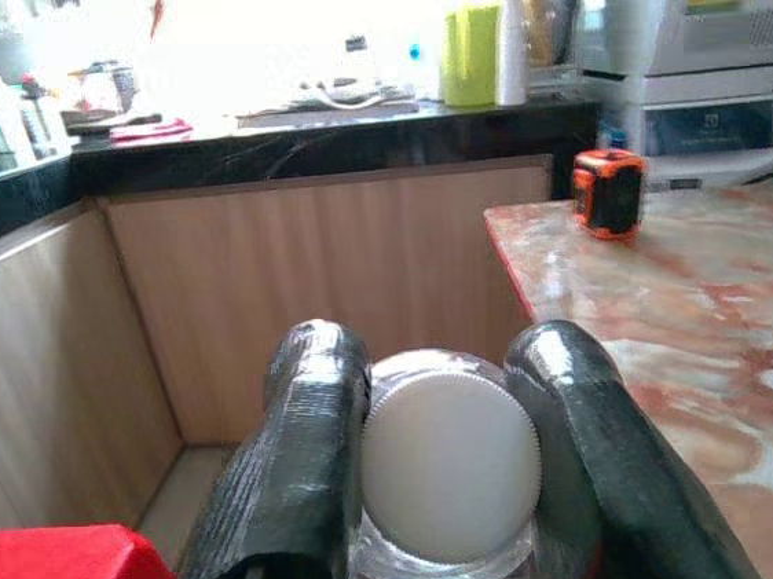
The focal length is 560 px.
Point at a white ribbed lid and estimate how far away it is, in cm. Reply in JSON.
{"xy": [450, 469], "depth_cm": 8.0}
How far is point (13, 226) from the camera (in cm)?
98.0
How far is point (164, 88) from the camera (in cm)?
147.1
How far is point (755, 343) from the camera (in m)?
0.421
